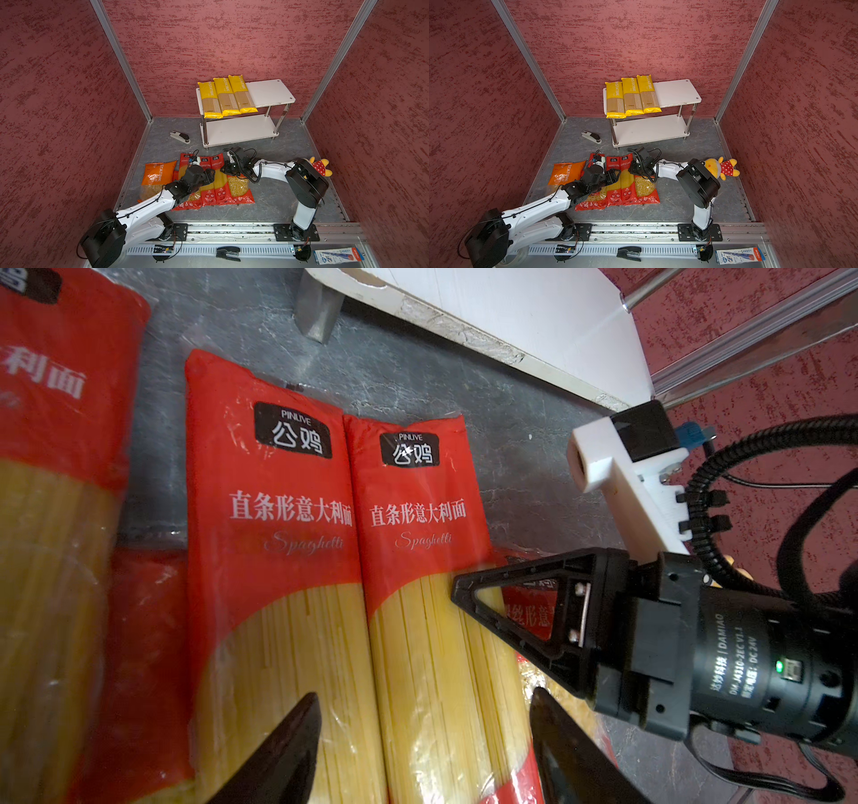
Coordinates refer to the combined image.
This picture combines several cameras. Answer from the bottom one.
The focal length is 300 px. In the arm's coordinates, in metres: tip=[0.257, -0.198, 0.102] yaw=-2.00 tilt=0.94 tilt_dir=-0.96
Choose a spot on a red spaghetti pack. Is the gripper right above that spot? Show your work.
Red spaghetti pack: at (418, 527)
Where the gripper would land: (348, 684)
Offset right in the picture ≈ 0.036 m
Offset up in the picture ≈ 0.079 m
Picture right, in the arm's axes = (cos(yaw), sin(yaw)) = (cos(-2.00), sin(-2.00)) = (-0.416, -0.909)
Picture up, in the arm's axes = (-sin(yaw), cos(yaw)) = (0.909, -0.416)
Move = offset right × picture right + offset up × picture up = 0.036 × (-0.416, -0.909) + 0.079 × (0.909, -0.416) = (0.057, -0.066) m
New position = tip + move = (0.257, -0.198) + (0.057, -0.066) = (0.314, -0.264) m
Distance to move = √(0.057² + (-0.066)²) = 0.087 m
Lined up (within 0.02 m)? 0.087 ≥ 0.02, so no
